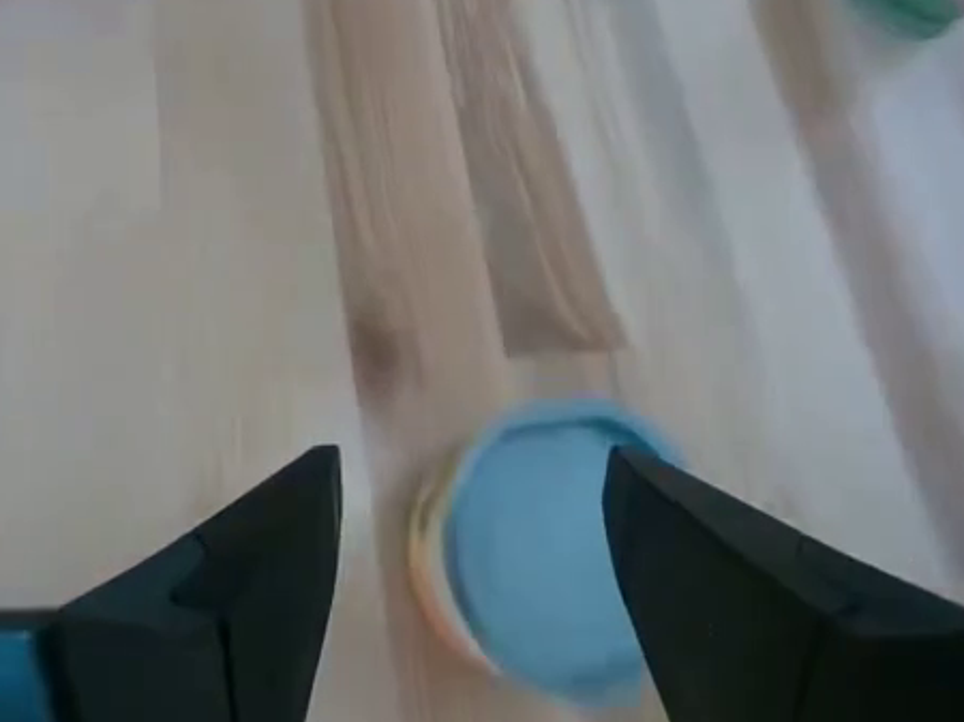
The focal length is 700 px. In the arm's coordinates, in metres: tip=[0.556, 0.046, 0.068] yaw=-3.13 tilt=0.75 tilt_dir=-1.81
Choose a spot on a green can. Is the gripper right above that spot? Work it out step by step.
Green can: pixel (926, 11)
Spot straight below the gripper: (388, 533)
Gap right in the image: about 0.214 m
Gap up in the image: about 0.212 m
Image right, in the arm's axes = (cos(yaw), sin(yaw)) = (cos(-3.13), sin(-3.13)) = (-1.000, -0.012)
Image up, in the arm's axes = (-sin(yaw), cos(yaw)) = (0.012, -1.000)
Move = gap right * image right + gap up * image up = 0.214 * (-1.000, -0.012) + 0.212 * (0.012, -1.000) = (-0.211, -0.215) m
Target = tip + move = (0.556, 0.046) + (-0.211, -0.215) = (0.345, -0.169) m
Length of the move = sqrt((-0.211)^2 + (-0.215)^2) = 0.301 m
Lined up (within 0.02 m)? 0.301 >= 0.02, so no
